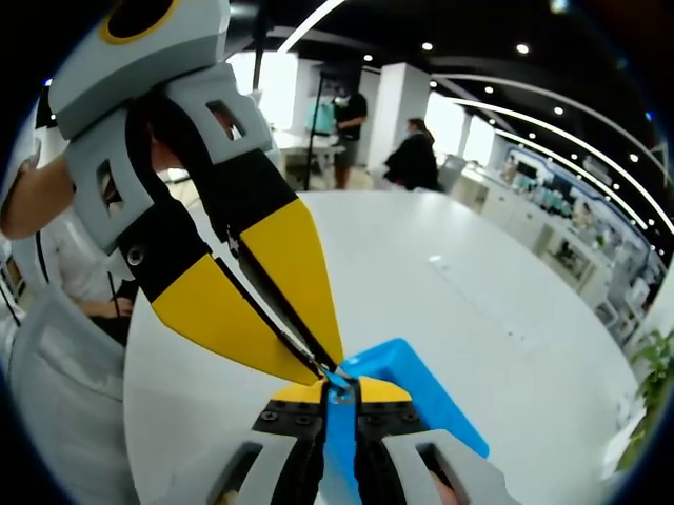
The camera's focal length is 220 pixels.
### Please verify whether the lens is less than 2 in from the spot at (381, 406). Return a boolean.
false

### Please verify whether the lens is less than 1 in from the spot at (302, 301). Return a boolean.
false

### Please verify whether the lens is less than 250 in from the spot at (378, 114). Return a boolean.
true

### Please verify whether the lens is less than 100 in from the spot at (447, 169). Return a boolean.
true

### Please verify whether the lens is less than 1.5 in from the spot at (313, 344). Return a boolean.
false

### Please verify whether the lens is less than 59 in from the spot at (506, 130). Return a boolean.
false

